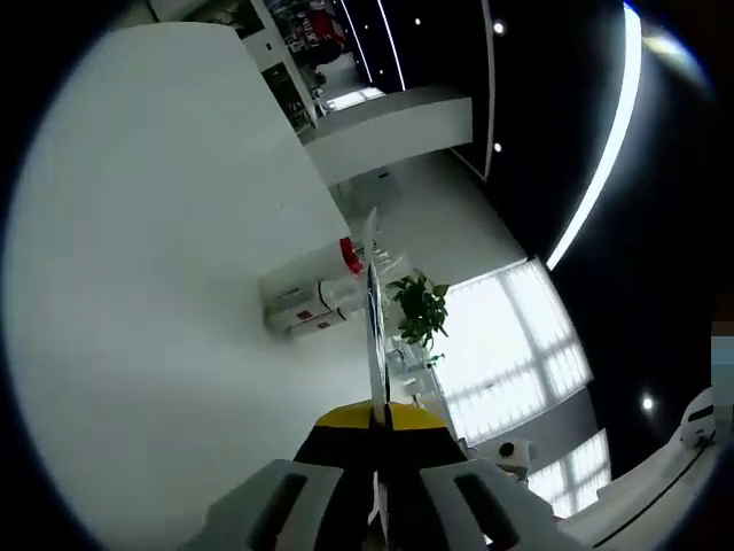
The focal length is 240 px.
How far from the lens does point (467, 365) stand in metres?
2.292

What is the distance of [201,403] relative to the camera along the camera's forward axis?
13.2cm

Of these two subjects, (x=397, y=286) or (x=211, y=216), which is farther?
(x=397, y=286)

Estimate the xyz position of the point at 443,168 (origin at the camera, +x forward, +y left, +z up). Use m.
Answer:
(3.249, -0.991, 1.860)

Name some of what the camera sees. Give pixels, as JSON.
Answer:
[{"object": "thin card", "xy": [372, 333]}, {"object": "white desk", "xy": [149, 230]}]

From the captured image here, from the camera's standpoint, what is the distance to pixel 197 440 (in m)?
0.111

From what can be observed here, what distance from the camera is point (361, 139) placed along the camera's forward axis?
2.265 m

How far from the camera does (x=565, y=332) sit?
2.124 m

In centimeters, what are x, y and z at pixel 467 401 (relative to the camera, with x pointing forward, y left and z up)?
(215.3, -90.3, -110.9)

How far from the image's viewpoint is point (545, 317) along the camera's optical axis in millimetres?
2256

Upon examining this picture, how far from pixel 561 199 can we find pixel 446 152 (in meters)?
2.153

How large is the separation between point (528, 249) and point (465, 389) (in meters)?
1.828

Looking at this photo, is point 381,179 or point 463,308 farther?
point 381,179

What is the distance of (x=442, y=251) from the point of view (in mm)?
2781

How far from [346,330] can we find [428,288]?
0.786 meters

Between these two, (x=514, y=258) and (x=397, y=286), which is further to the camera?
(x=514, y=258)

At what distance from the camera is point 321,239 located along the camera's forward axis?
0.658 m

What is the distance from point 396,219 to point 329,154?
119.8cm
